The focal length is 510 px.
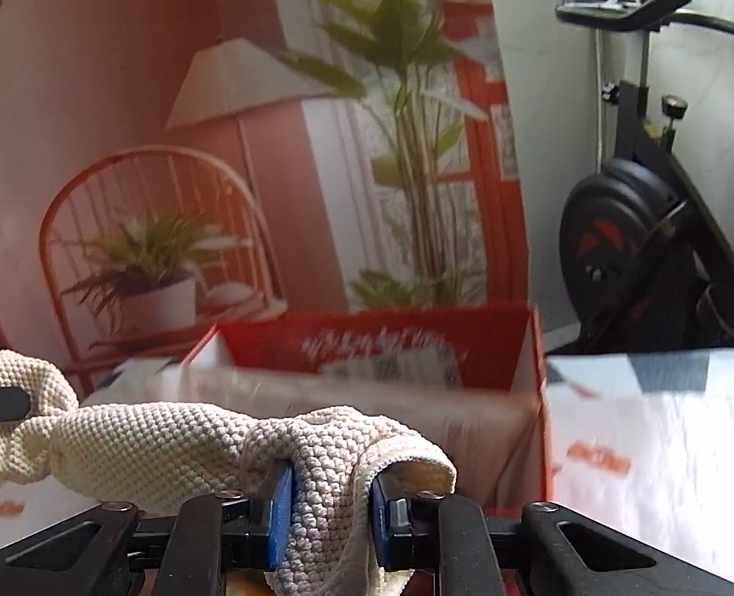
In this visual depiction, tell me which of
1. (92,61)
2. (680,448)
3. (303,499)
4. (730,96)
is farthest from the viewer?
(730,96)

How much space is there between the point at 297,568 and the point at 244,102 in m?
0.834

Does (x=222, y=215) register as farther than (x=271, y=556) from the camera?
Yes

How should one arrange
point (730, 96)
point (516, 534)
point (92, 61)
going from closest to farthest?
point (516, 534) < point (92, 61) < point (730, 96)

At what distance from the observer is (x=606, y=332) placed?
3.974 feet

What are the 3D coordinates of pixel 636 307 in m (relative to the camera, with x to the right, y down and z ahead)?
(0.631, 0.009, 1.084)

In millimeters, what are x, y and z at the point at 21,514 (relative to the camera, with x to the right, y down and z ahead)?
(-408, 250, 468)

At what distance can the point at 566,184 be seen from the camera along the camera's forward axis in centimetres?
137.2

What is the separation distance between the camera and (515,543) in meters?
0.082

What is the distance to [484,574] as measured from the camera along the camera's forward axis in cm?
6.5

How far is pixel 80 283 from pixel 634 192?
44.92 inches

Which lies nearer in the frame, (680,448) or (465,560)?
(465,560)

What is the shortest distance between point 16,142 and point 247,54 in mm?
435

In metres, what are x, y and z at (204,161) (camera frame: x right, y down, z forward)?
(-0.276, -0.242, 0.840)

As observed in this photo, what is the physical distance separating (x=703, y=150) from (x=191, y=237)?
120.6cm

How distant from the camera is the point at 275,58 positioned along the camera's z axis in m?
0.805

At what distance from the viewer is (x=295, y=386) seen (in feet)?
1.213

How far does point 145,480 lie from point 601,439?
0.426 meters

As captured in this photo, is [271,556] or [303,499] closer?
[271,556]

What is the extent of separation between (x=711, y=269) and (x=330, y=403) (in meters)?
0.877

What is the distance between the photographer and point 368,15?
81.5 cm

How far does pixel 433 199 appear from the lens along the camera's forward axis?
0.973m

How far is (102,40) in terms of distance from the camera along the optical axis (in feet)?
2.322
